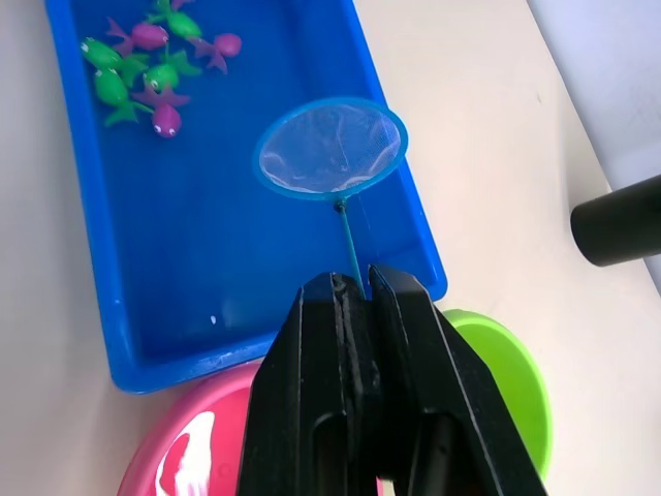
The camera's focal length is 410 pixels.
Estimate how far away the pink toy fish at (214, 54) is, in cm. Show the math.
Real size: about 2.9 cm
Endpoints: (196, 57), (238, 52)
Size in the image = sqrt((238 - 196)^2 + (57 - 52)^2) = 42 px
Depth = focal length * real size / size in the image = 410 * 2.9 / 42 = 28.3 cm
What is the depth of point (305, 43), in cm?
31.4
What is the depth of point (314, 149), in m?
0.194
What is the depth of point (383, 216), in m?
0.278
